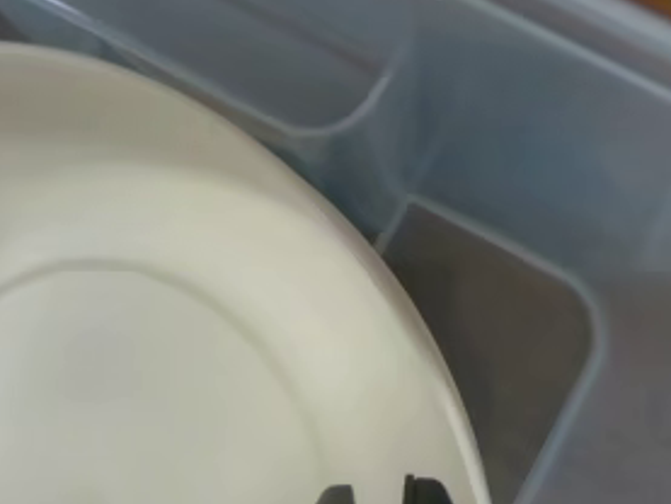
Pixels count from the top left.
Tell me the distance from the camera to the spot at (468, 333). Approx. 229 mm.
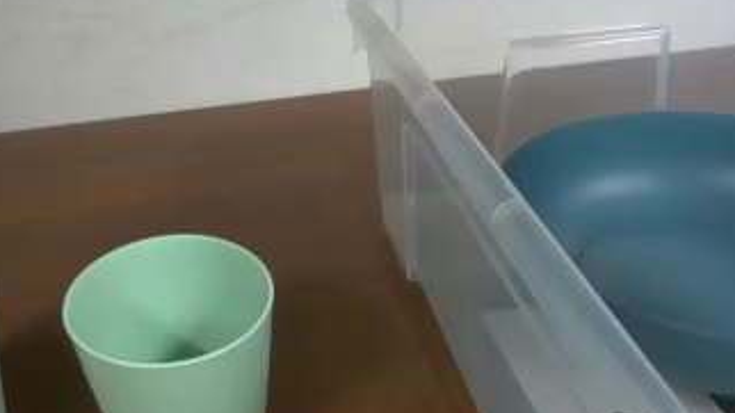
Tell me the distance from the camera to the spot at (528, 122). Approx. 446 mm.
